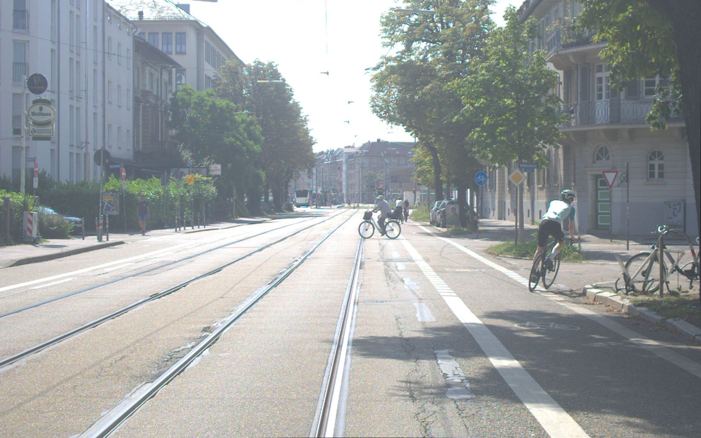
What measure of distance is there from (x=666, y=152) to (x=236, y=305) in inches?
1409

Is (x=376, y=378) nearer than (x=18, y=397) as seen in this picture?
No

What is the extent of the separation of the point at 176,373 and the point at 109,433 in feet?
9.62

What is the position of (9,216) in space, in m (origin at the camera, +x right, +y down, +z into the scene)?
(-10.38, 0.07, 38.32)

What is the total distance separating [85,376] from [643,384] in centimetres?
472

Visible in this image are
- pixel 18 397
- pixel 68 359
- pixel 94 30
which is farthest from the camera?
pixel 94 30

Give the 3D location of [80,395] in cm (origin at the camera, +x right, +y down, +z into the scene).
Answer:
(-203, 137, 949)

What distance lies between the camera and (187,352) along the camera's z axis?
12456 millimetres

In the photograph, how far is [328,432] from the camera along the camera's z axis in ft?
27.1

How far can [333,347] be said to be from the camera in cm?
1265

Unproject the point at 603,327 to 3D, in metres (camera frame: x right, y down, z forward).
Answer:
(3.14, 1.38, 15.42)

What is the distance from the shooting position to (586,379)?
10.7m

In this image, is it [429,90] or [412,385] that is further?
[429,90]

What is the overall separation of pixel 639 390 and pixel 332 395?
255cm

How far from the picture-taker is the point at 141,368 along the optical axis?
1113cm

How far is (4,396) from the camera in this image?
9.40 meters

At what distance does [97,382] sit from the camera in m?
10.3

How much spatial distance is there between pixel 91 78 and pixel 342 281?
53540 millimetres

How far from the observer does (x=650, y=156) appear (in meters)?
50.6

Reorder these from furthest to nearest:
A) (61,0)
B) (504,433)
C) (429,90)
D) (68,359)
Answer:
(61,0)
(429,90)
(68,359)
(504,433)

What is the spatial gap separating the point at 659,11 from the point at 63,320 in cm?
977

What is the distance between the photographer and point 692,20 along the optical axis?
16.0 metres

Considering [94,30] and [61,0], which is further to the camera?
[94,30]
